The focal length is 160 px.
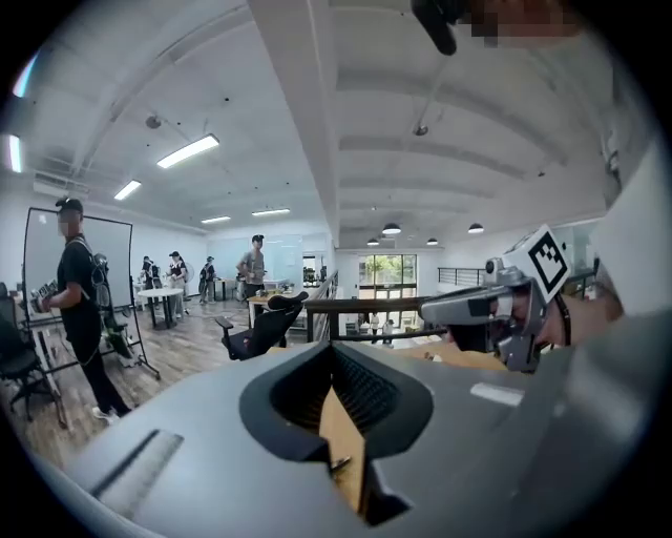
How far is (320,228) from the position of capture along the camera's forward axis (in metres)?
5.837

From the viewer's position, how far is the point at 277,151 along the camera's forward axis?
3047mm

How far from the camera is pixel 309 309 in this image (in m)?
0.931

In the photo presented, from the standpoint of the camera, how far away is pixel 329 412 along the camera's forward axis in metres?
0.409

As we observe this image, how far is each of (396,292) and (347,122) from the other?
659.6 cm

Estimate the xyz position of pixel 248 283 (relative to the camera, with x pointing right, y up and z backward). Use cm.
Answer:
(-145.3, -28.8, -256.5)

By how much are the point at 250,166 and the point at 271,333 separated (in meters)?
4.148

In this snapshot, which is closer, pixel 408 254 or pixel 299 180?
pixel 299 180

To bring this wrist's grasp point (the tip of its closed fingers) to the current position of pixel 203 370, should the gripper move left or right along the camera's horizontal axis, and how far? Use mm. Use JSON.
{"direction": "left", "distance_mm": 1580}

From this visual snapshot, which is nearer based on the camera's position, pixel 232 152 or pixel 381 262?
pixel 232 152

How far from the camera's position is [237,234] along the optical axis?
224.75 inches

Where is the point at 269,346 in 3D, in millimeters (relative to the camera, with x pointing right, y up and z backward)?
(-556, -708, -1270)

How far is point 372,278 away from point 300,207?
432.0 centimetres

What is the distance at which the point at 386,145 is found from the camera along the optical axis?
2836 millimetres

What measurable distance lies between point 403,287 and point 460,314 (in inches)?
296.96

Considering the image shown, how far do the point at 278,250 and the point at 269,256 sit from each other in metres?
0.436

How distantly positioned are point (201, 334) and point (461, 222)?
9.286 m

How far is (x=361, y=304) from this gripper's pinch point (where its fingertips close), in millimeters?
835

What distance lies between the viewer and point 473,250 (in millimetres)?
5361

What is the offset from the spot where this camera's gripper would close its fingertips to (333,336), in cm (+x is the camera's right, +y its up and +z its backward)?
(0.1, -38.6, -83.3)

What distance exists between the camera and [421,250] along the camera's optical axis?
678.2 centimetres

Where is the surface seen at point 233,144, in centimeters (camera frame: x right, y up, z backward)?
(-206.1, 256.6, -251.6)

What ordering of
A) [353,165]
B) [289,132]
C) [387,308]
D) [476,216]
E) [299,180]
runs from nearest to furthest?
1. [387,308]
2. [289,132]
3. [353,165]
4. [299,180]
5. [476,216]

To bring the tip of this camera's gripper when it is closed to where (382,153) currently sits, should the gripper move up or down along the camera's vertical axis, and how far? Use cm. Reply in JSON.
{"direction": "up", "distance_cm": 265.8}

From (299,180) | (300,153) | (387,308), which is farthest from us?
(299,180)

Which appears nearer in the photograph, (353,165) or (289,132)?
(289,132)

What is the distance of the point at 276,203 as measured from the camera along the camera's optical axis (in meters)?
5.608
